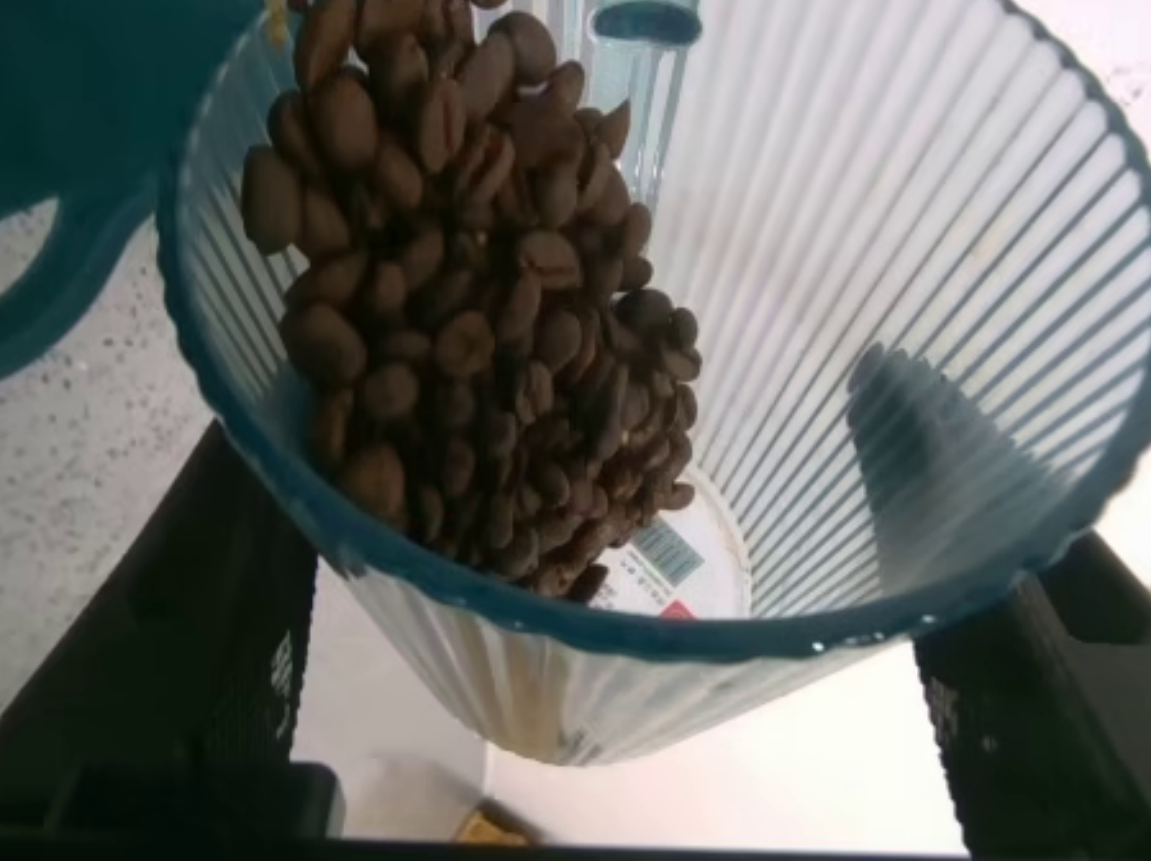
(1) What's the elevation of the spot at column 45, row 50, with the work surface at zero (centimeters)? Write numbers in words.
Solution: five centimetres
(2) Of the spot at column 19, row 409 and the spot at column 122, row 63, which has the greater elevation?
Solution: the spot at column 122, row 63
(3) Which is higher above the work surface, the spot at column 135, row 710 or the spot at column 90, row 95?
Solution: the spot at column 135, row 710
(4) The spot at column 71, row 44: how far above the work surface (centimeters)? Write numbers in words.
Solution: five centimetres
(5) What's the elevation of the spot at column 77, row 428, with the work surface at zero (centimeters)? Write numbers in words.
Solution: zero centimetres
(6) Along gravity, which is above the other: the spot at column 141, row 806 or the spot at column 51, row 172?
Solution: the spot at column 141, row 806
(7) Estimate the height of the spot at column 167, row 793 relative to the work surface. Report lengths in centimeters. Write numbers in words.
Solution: fifteen centimetres
